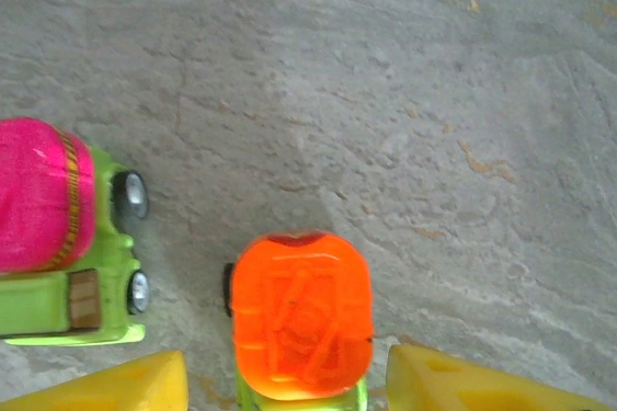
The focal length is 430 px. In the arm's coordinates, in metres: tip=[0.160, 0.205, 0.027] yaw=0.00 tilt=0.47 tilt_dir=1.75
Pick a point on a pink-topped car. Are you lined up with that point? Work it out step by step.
Pink-topped car: pixel (35, 229)
Where the gripper would land: (287, 369)
Error right in the image ≈ -0.043 m
Error up in the image ≈ 0.033 m
Image right, in the arm's axes = (cos(yaw), sin(yaw)) = (cos(0.00), sin(0.00)) = (1.000, 0.000)
Image up, in the arm's axes = (-sin(yaw), cos(yaw)) = (0.000, 1.000)
Move = error right * image right + error up * image up = -0.043 * (1.000, 0.000) + 0.033 * (0.000, 1.000) = (-0.043, 0.033) m
New position = tip + move = (0.160, 0.205) + (-0.043, 0.033) = (0.117, 0.238) m
Distance to move = sqrt((-0.043)^2 + 0.033^2) = 0.054 m
Lined up (within 0.02 m)? 0.054 >= 0.02, so no
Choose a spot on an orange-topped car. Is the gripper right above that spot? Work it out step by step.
Orange-topped car: pixel (301, 317)
Where the gripper would land: (287, 369)
Error right in the image ≈ 0.005 m
Error up in the image ≈ 0.017 m
Image right, in the arm's axes = (cos(yaw), sin(yaw)) = (cos(0.00), sin(0.00)) = (1.000, 0.000)
Image up, in the arm's axes = (-sin(yaw), cos(yaw)) = (0.000, 1.000)
Move = error right * image right + error up * image up = 0.005 * (1.000, 0.000) + 0.017 * (0.000, 1.000) = (0.005, 0.017) m
New position = tip + move = (0.160, 0.205) + (0.005, 0.017) = (0.165, 0.222) m
Distance to move = sqrt(0.005^2 + 0.017^2) = 0.018 m
Lined up (within 0.02 m)? 0.018 < 0.02, so yes
